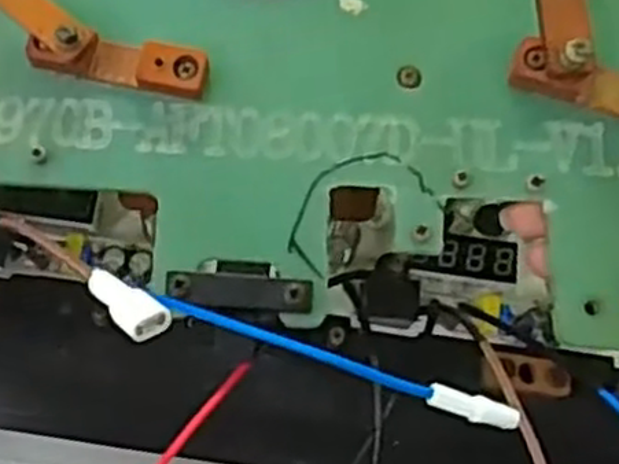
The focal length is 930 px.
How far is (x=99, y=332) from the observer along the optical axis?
13.25 inches

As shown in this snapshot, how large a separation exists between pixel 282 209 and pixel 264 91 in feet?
0.134

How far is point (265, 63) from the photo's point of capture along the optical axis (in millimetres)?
310

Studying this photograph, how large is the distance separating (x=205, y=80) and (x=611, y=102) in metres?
0.129

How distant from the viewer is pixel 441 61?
313 mm

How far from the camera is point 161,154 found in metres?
0.300

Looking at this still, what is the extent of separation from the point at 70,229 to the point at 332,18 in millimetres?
126

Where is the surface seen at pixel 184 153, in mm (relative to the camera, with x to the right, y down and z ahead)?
(-41, -26, 301)

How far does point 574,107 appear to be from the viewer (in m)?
0.310

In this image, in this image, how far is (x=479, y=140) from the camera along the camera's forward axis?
30.6cm

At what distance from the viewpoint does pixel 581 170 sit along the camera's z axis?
305 mm

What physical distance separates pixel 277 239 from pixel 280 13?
7.9 centimetres

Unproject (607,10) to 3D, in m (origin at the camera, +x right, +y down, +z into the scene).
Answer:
(0.096, -0.073, 0.319)

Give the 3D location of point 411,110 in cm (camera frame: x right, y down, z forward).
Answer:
(3.2, -4.0, 30.8)

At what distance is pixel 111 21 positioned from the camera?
1.023 feet

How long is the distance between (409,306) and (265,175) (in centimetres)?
8.7

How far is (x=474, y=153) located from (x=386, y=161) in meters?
0.028

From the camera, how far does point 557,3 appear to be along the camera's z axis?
0.302m
